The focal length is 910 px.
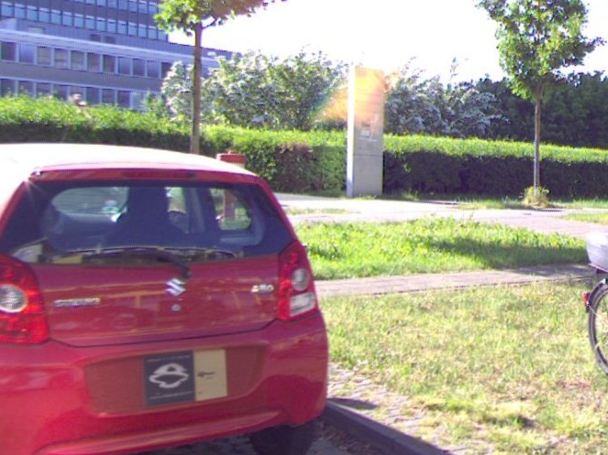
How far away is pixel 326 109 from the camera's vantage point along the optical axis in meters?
44.5

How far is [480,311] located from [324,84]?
41305 mm

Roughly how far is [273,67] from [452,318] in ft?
135

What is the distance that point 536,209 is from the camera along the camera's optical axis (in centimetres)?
1908

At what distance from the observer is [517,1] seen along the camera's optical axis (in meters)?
21.6

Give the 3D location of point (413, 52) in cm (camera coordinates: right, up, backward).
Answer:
(636, 980, -5241)

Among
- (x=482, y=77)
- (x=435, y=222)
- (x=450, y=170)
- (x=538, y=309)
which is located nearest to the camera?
(x=538, y=309)

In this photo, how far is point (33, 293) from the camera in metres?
3.73

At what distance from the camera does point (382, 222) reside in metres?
14.4

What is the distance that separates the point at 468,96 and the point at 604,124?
11.7 metres

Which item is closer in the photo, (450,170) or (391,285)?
(391,285)

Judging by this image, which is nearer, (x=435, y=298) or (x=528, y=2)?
(x=435, y=298)

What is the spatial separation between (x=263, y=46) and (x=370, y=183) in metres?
20.3

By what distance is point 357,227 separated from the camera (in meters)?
13.0

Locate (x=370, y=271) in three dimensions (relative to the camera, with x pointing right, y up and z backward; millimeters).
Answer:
(755, -470, -10085)

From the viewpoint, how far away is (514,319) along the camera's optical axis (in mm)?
7817

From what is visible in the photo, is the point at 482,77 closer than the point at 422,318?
No

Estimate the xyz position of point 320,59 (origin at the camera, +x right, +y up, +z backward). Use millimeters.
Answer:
(880, 7938, -45194)

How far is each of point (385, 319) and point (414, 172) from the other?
17234 millimetres

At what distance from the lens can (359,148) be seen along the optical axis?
76.9ft

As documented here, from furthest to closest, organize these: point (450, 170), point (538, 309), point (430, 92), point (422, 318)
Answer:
point (430, 92)
point (450, 170)
point (538, 309)
point (422, 318)

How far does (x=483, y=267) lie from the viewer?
10.6 metres

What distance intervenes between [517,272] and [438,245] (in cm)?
186
